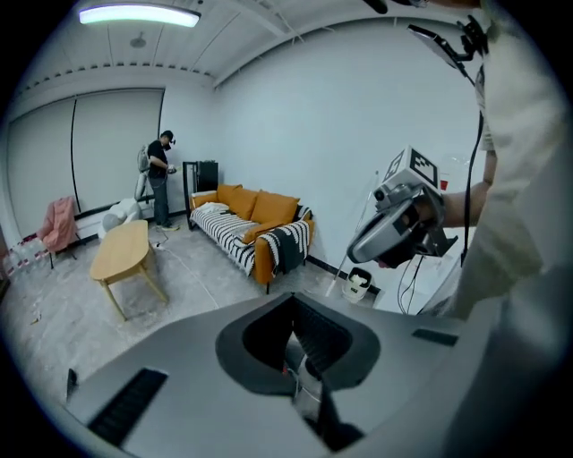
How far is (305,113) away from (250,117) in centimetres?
93.9

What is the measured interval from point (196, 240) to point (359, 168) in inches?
82.75

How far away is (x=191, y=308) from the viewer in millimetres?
831

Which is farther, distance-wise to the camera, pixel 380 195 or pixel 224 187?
pixel 224 187

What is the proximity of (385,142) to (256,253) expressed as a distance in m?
1.261

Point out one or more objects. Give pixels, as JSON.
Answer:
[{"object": "pink cloth", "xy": [58, 224]}, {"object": "person", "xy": [161, 179]}]

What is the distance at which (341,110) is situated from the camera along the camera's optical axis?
2.987 feet

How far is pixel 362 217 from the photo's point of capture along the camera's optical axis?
3.583 ft

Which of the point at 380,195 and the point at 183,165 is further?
the point at 183,165

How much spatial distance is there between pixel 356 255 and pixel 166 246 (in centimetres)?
215.7

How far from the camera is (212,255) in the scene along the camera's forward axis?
1.460 m

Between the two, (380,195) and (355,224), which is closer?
(380,195)

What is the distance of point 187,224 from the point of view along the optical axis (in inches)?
80.02

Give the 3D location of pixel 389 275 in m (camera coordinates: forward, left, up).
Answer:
(1.037, -0.920, -0.434)

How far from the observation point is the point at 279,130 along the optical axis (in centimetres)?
134.3

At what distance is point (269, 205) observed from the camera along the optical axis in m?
1.353

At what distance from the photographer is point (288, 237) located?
3.247 feet

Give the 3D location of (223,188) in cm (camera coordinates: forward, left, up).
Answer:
(187.7, 98.4, 59.3)
